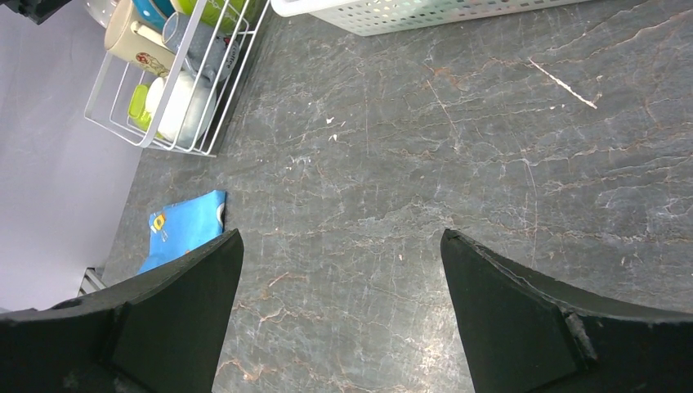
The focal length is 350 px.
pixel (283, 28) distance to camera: 51.2 cm.
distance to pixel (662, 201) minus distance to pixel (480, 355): 10.8 cm.
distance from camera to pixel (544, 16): 28.7 cm.
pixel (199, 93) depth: 47.9 cm.
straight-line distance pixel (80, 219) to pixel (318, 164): 61.7 cm.
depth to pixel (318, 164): 40.5 cm.
